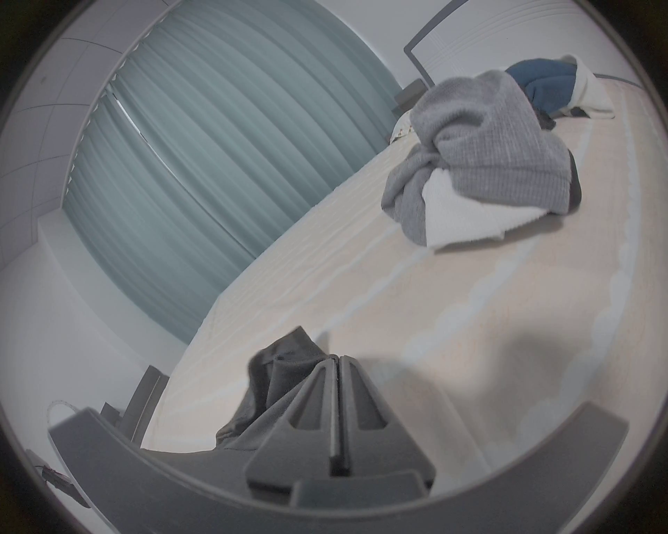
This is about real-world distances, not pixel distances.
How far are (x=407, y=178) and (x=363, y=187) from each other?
0.345 m

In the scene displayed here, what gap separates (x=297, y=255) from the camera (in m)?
0.455

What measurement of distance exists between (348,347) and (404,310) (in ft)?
0.182

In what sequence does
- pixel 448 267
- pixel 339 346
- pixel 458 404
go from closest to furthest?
1. pixel 458 404
2. pixel 448 267
3. pixel 339 346

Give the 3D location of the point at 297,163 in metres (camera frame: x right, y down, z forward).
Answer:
(-0.247, -0.717, 1.125)

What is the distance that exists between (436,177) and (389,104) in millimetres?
1476

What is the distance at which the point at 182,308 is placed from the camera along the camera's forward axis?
1.561m

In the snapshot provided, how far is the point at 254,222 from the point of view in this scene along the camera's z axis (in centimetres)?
126.2

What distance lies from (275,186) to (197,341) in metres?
1.055

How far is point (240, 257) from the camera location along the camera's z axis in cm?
136.9

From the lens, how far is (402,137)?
77.8cm

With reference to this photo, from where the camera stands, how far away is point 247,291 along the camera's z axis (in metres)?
0.593

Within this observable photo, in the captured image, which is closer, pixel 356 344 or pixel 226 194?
pixel 356 344

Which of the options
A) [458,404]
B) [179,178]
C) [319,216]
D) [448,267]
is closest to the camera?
[458,404]

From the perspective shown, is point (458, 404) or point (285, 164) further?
point (285, 164)

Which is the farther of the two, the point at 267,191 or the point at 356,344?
the point at 267,191

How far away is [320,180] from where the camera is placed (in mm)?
1195

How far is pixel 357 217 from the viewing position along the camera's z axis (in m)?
0.358

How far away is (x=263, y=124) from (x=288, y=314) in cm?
131.8

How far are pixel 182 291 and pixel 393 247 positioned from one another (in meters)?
2.036

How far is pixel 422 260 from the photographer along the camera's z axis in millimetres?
157

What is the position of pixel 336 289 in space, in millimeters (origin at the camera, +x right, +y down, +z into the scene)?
(3, 27, 221)

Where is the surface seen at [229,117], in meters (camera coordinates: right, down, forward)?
(-0.715, -1.024, 0.900)
